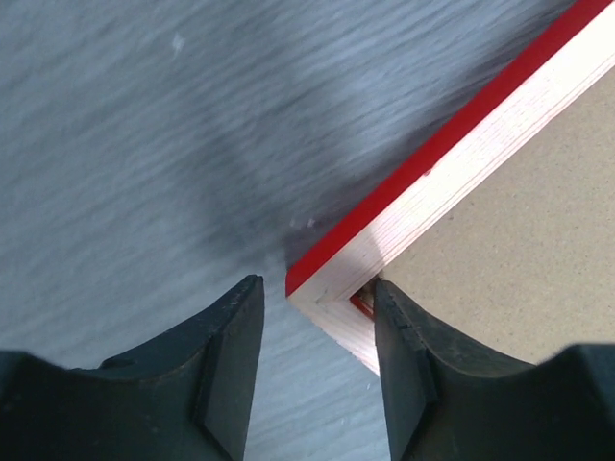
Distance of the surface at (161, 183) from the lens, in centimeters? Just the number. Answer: 14.3
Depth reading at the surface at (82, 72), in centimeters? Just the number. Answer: 12.8
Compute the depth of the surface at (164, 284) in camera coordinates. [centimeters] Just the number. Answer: 15.8
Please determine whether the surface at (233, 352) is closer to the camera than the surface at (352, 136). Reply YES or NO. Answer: YES.
